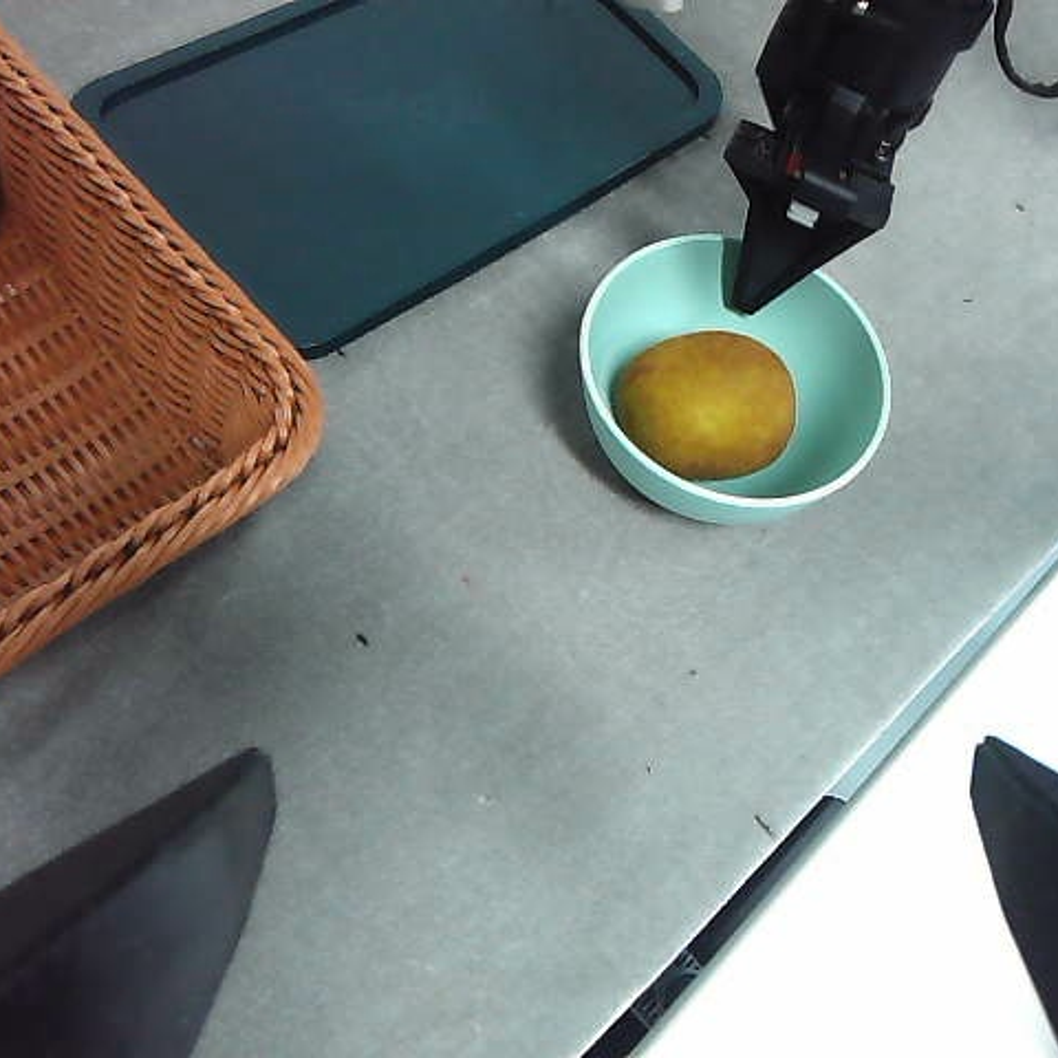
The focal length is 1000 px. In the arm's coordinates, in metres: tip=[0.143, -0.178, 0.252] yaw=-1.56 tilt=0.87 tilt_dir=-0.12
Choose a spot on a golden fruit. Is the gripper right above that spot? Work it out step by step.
Golden fruit: pixel (704, 404)
Spot straight below the gripper: (520, 960)
Offset right in the picture ≈ 0.055 m
Offset up in the picture ≈ 0.185 m
Picture right, in the arm's axes = (cos(yaw), sin(yaw)) = (cos(-1.56), sin(-1.56)) = (0.011, -1.000)
Picture up, in the arm's axes = (-sin(yaw), cos(yaw)) = (1.000, 0.011)
Move = offset right × picture right + offset up × picture up = 0.055 × (0.011, -1.000) + 0.185 × (1.000, 0.011) = (0.186, -0.053) m
Target = tip + move = (0.143, -0.178) + (0.186, -0.053) = (0.329, -0.231) m
Distance to move = √(0.186² + (-0.053)²) = 0.193 m
Lined up (within 0.02 m)? 0.193 ≥ 0.02, so no
